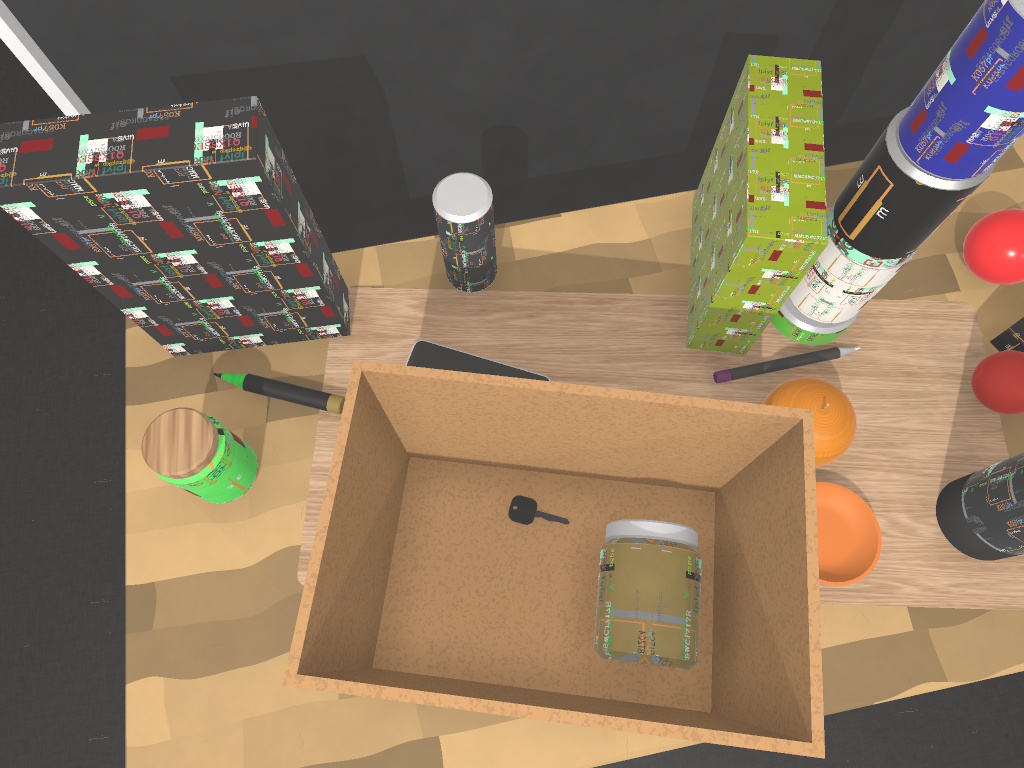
real distance pixel <51, 711> to the box at <179, 222> - 1335 mm.
the jar at <199, 455> camera range - 565 mm.
the box at <179, 222> depth from viewpoint - 512 mm.
distance from camera to the marker at <781, 364> - 688 mm.
distance between the jar at <199, 455> and the marker at <781, 364> - 533 mm.
measured depth of the key at <530, 512> - 644 mm.
